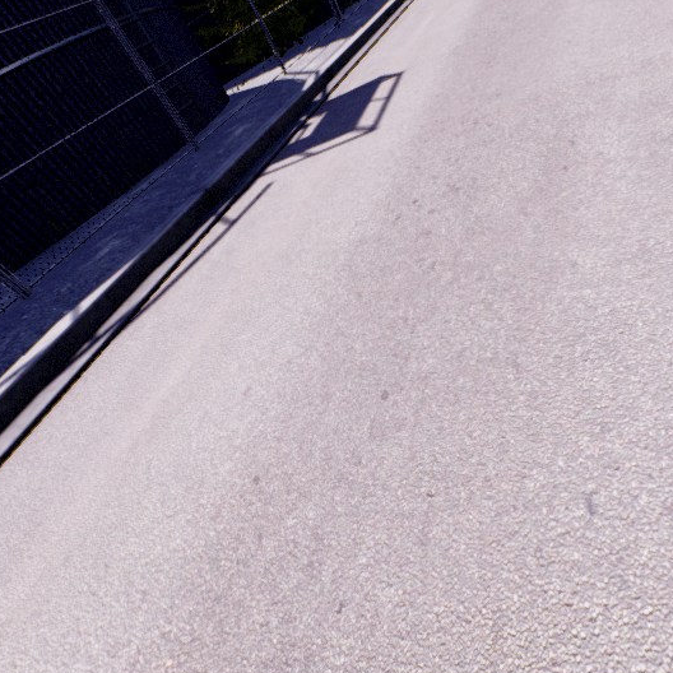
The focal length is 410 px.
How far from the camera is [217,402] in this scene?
264cm

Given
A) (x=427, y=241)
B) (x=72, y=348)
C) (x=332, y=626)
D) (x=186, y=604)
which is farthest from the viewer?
(x=72, y=348)

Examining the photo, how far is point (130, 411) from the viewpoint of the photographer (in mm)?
3067

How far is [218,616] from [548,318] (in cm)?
192

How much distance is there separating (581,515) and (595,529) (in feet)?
0.18

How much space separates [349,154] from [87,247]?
5.44 metres

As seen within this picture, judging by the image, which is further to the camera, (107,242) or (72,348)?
(107,242)

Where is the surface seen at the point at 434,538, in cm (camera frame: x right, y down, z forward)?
(35, 73, 145)

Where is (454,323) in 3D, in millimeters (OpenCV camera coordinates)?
(633, -72, 2155)

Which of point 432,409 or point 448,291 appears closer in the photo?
point 432,409

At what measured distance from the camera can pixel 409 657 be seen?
124 cm

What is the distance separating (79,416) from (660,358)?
3.85 m

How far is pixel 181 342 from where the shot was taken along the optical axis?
3.48 meters

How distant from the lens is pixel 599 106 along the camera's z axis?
3043 millimetres

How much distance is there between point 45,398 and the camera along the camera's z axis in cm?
378

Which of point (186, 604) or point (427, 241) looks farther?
point (427, 241)

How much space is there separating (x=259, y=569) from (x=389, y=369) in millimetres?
1090

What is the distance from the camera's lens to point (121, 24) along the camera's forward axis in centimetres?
1012

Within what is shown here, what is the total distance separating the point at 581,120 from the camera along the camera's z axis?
302 centimetres

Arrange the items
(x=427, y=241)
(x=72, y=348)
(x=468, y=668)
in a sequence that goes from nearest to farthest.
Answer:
(x=468, y=668) < (x=427, y=241) < (x=72, y=348)

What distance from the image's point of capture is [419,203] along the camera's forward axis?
10.7 feet

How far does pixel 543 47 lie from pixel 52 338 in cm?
607

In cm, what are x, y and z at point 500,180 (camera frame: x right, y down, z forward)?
(120, -114, 295)
